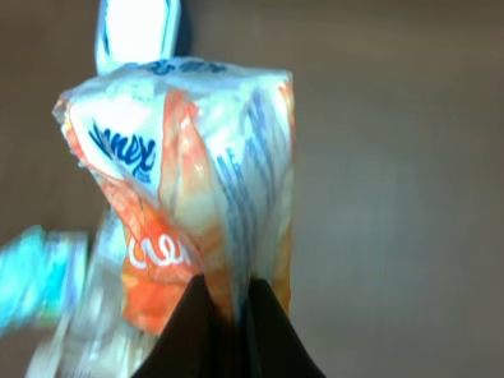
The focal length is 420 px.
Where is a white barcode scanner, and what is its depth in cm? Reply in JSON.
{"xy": [138, 12], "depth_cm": 45.3}
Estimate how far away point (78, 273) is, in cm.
42.1
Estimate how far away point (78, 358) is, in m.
0.396
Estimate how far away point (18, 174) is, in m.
0.499
